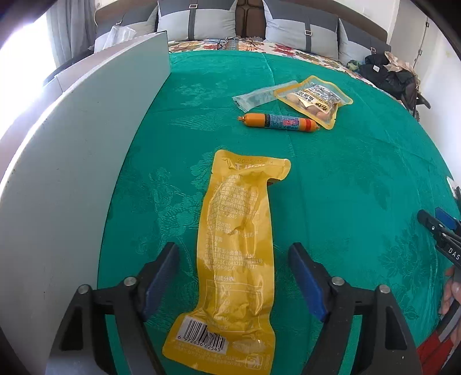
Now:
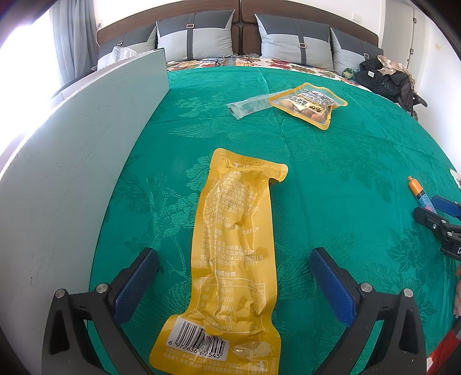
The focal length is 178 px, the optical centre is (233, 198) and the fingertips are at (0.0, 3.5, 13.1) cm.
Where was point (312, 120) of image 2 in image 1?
[317, 118]
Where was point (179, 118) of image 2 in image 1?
[182, 107]
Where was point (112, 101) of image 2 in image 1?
[113, 90]
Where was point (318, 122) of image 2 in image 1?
[323, 120]
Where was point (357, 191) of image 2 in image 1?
[356, 195]
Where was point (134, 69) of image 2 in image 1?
[136, 55]
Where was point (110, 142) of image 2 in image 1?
[112, 134]
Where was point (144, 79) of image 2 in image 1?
[146, 63]
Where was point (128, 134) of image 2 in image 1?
[129, 124]
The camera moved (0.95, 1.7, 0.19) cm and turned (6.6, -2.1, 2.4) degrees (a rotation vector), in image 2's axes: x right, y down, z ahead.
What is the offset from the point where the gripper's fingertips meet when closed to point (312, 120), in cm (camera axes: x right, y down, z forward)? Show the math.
In image 1: (317, 118)
Lens distortion: too large to triangulate
Depth ≈ 20.5 cm
Right of the camera ≈ 10.6 cm
Down from the camera ≈ -10.4 cm
From the fingertips = (right, down, depth) - fingertips = (10.6, -10.4, 20.5) - (0.0, 3.5, 13.1) = (10.6, -13.9, 7.4) cm
Would the fingertips close on that exact spot? no
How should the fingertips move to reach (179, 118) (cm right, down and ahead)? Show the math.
In image 1: (182, 107)
Lens distortion: too large to triangulate
Depth ≈ 22.5 cm
Right of the camera ≈ -7.6 cm
Down from the camera ≈ -11.3 cm
From the fingertips = (right, down, depth) - fingertips = (-7.6, -11.3, 22.5) - (0.0, 3.5, 13.1) = (-7.6, -14.8, 9.4) cm
Would the fingertips close on that exact spot? no
